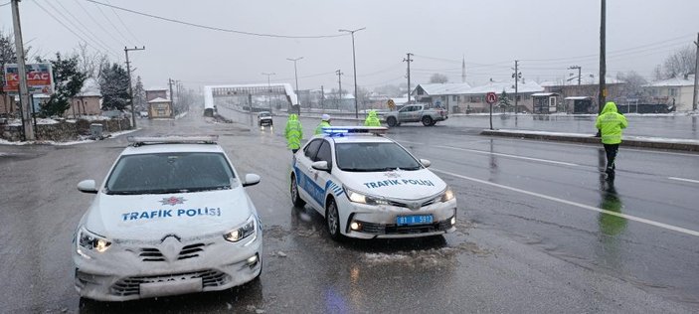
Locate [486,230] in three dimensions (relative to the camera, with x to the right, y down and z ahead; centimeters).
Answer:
(192, 102, 695)

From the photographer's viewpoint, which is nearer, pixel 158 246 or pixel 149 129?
pixel 158 246

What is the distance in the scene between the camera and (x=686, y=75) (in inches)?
3078

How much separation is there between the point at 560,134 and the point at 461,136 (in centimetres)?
511

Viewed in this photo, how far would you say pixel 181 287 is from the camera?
13.6ft

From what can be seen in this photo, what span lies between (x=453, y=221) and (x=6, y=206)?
8.28 m

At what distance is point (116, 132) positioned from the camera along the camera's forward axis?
38.6 m

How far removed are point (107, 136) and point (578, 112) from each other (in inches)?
1911

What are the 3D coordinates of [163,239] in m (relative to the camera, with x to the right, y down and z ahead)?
(-1.58, 0.71, 4.21)

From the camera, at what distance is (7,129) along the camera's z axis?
80.5 ft

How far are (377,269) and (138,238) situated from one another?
244cm

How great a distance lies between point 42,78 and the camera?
25.6 m

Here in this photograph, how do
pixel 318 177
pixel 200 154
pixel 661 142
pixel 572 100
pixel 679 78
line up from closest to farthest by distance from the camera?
pixel 200 154
pixel 318 177
pixel 661 142
pixel 572 100
pixel 679 78

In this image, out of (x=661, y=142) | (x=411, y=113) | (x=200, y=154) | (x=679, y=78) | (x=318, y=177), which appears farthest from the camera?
(x=679, y=78)

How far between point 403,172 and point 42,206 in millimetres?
6830

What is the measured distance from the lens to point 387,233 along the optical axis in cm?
589

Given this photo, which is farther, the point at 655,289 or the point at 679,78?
the point at 679,78

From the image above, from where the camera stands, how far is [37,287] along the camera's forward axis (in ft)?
16.2

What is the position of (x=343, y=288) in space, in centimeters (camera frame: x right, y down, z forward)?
(-6, 129, 486)

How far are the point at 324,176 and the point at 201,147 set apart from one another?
1.74m

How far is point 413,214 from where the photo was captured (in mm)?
5875

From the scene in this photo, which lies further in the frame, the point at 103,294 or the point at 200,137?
the point at 200,137

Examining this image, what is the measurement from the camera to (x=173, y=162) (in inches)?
236
